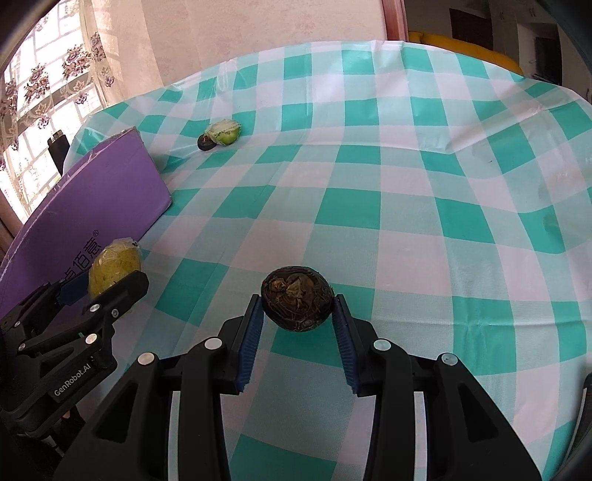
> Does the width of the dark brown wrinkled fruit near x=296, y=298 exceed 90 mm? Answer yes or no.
No
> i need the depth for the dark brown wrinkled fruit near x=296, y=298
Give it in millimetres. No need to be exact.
Approx. 107 mm
